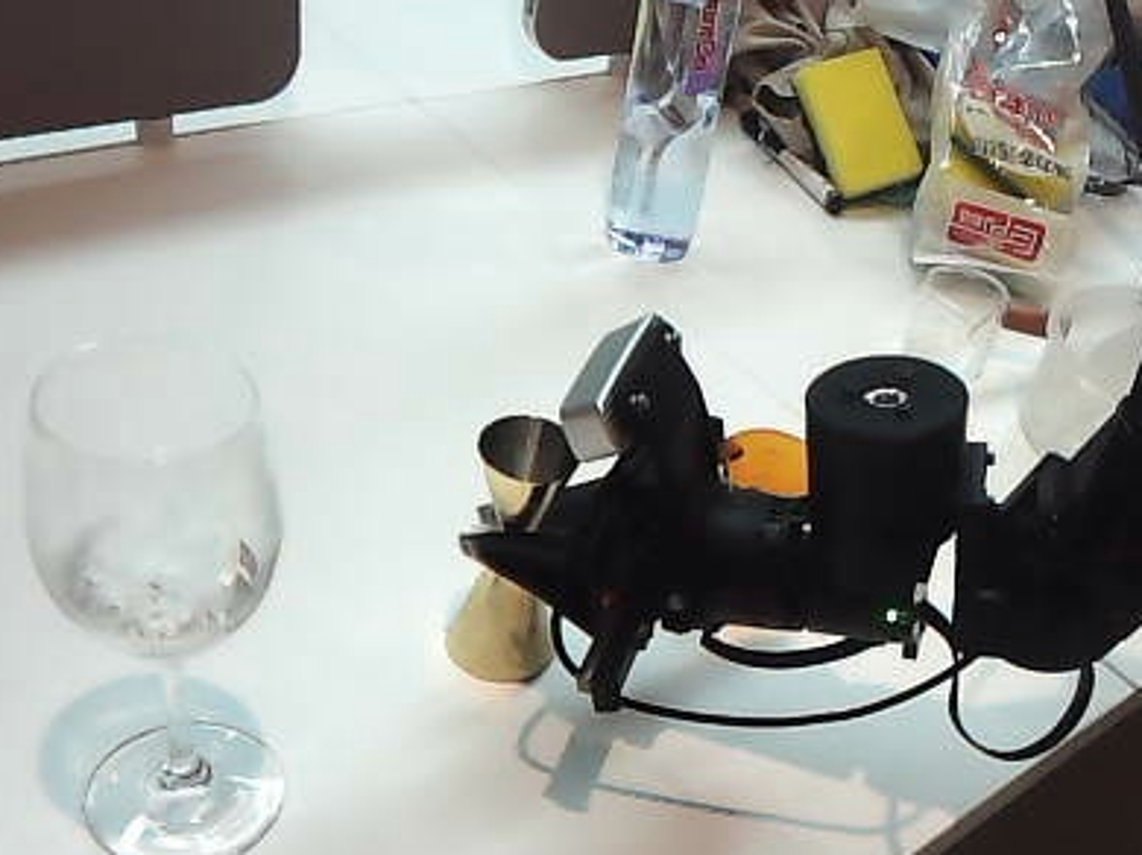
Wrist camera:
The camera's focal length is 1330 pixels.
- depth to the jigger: 62 cm
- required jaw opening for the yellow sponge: 7 cm
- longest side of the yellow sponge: 11 cm
